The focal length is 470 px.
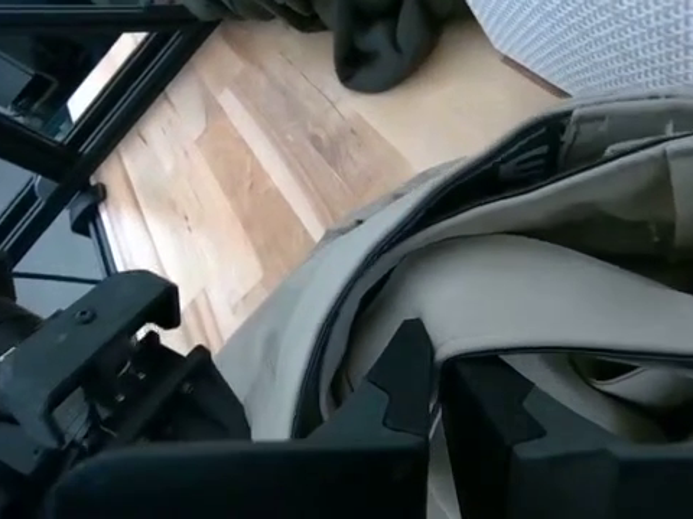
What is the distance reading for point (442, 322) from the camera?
0.10 meters

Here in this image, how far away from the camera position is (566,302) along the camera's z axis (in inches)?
3.78

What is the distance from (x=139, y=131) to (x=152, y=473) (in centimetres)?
57.6

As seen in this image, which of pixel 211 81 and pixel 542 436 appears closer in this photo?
pixel 542 436

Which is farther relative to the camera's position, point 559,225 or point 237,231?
point 237,231

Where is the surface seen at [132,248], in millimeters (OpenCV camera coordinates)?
(-208, -10, 480)

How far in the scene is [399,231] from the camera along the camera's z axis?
114 millimetres

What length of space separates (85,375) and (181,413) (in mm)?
44

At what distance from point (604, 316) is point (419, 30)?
0.29 meters

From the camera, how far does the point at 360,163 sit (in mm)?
346

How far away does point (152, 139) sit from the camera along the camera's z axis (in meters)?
0.53

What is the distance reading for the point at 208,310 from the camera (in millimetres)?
387

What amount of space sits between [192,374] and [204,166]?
308 mm

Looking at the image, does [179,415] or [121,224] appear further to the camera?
[121,224]

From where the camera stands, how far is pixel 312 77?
408 millimetres

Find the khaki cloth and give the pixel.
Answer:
(620, 260)

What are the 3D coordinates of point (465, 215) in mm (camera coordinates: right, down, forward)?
(29, -11, 112)

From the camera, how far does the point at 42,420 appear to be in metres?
0.14
